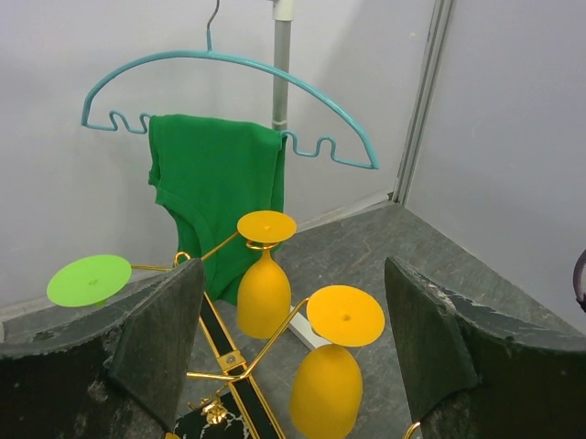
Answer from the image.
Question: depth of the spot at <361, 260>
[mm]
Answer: 832

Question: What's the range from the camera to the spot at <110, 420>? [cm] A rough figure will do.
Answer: 7

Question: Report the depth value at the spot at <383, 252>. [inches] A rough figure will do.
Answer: 34

